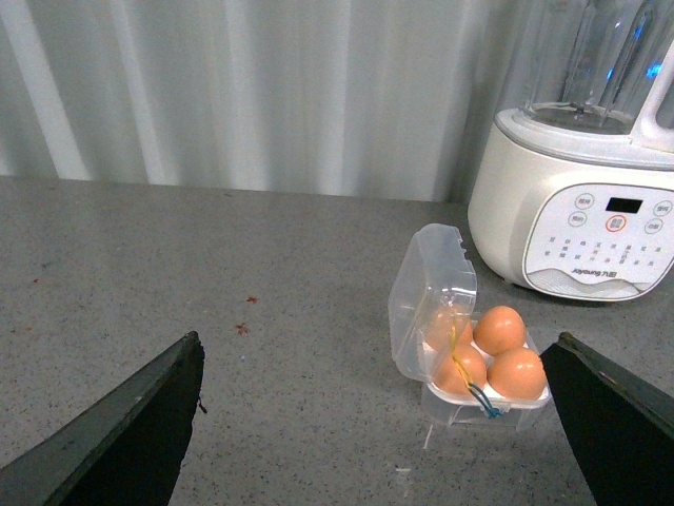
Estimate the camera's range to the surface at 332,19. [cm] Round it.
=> 57
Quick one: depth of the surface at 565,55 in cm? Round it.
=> 48
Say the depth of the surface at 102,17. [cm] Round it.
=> 58
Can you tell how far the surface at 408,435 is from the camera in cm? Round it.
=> 32
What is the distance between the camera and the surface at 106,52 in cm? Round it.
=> 60
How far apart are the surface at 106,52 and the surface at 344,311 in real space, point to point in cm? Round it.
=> 51
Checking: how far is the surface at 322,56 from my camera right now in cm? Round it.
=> 60
